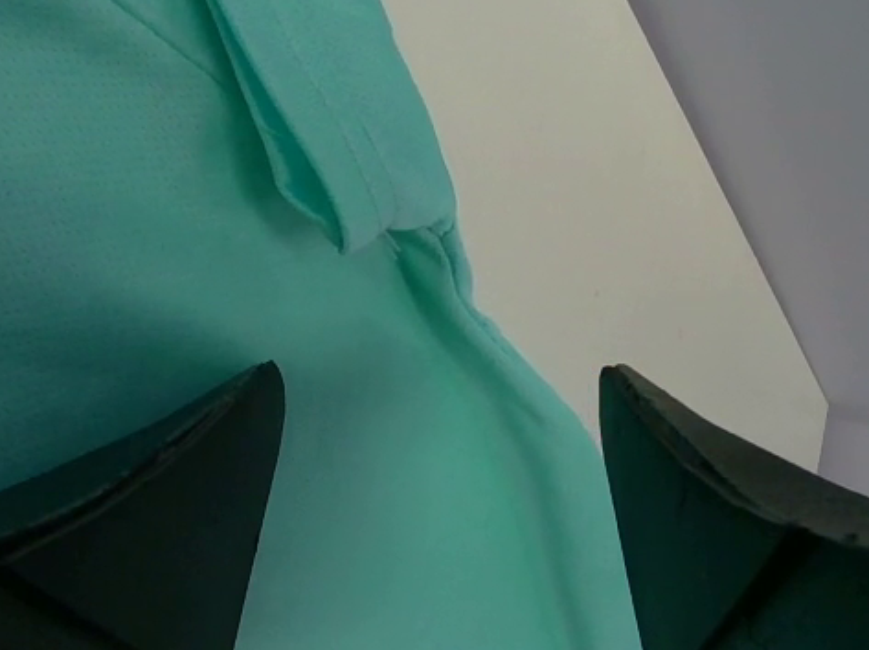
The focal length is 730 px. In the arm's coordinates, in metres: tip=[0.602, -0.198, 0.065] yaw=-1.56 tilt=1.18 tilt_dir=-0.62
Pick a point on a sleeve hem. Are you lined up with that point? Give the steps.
Sleeve hem: pixel (324, 85)
Where the gripper would land, going straight down: (317, 361)
Offset right in the picture ~ -0.007 m
Offset up in the picture ~ 0.062 m
Picture right, in the arm's axes = (cos(yaw), sin(yaw)) = (cos(-1.56), sin(-1.56)) = (0.011, -1.000)
Picture up, in the arm's axes = (-sin(yaw), cos(yaw)) = (1.000, 0.011)
Move = offset right * picture right + offset up * picture up = -0.007 * (0.011, -1.000) + 0.062 * (1.000, 0.011) = (0.062, 0.008) m
New position = tip + move = (0.602, -0.198) + (0.062, 0.008) = (0.664, -0.190) m
Distance to move = sqrt(0.062**2 + 0.008**2) = 0.063 m
Lined up (within 0.02 m)? 0.063 >= 0.02, so no
